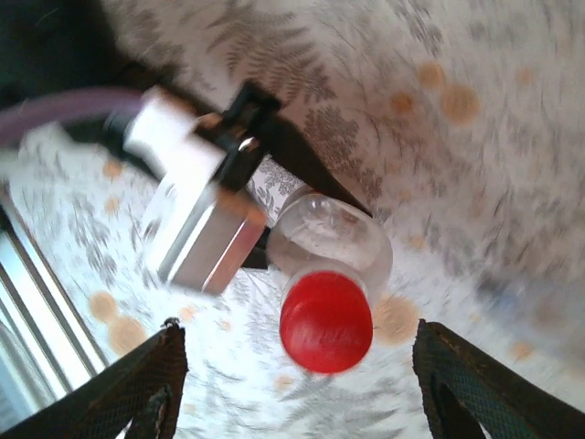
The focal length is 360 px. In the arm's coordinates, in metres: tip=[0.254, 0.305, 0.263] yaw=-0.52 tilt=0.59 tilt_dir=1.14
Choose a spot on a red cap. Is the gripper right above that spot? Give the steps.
Red cap: at (325, 317)
Where the gripper would land: (303, 334)
Error right in the picture ≈ 0.007 m
Error up in the picture ≈ 0.005 m
Picture right, in the arm's axes = (cos(yaw), sin(yaw)) = (cos(-0.52), sin(-0.52)) = (0.868, -0.497)
Picture up, in the arm's axes = (-sin(yaw), cos(yaw)) = (0.497, 0.868)
Move = error right * picture right + error up * picture up = 0.007 * (0.868, -0.497) + 0.005 * (0.497, 0.868) = (0.009, 0.001) m
Target = tip + move = (0.254, 0.305) + (0.009, 0.001) = (0.263, 0.306) m
Distance to move = sqrt(0.009^2 + 0.001^2) = 0.009 m
Lined up (within 0.02 m)? 0.009 < 0.02, so yes
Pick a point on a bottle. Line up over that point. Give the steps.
Bottle: at (327, 251)
Where the gripper would land: (303, 334)
Error right in the picture ≈ 0.009 m
Error up in the picture ≈ 0.027 m
Picture right, in the arm's axes = (cos(yaw), sin(yaw)) = (cos(-0.52), sin(-0.52)) = (0.868, -0.497)
Picture up, in the arm's axes = (-sin(yaw), cos(yaw)) = (0.497, 0.868)
Move = error right * picture right + error up * picture up = 0.009 * (0.868, -0.497) + 0.027 * (0.497, 0.868) = (0.021, 0.019) m
Target = tip + move = (0.254, 0.305) + (0.021, 0.019) = (0.275, 0.324) m
Distance to move = sqrt(0.021^2 + 0.019^2) = 0.028 m
Lined up to begin with (within 0.02 m)? 0.028 >= 0.02, so no
